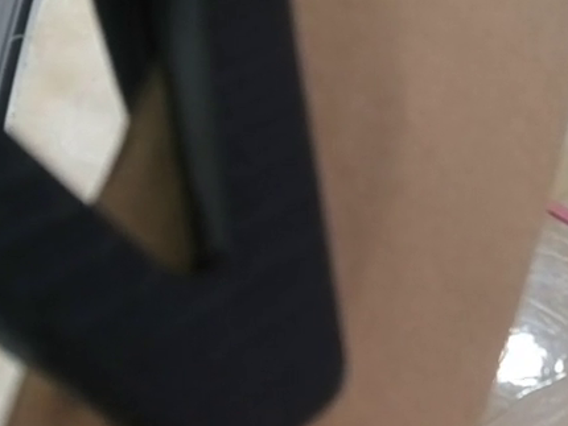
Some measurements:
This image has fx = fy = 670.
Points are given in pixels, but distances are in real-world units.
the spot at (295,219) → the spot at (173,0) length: 0.8 inches.
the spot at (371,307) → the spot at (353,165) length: 0.7 inches.
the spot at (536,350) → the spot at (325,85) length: 5.4 inches.
